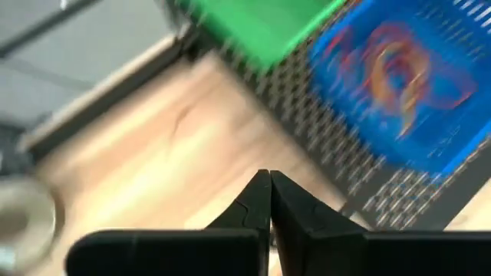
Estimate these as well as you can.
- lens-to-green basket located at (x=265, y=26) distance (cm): 21.8
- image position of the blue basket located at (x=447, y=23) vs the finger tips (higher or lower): higher
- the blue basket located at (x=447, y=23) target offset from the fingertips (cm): right by 16.5; up by 7.8; forward by 14.2
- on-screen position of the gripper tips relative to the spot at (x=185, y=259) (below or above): above
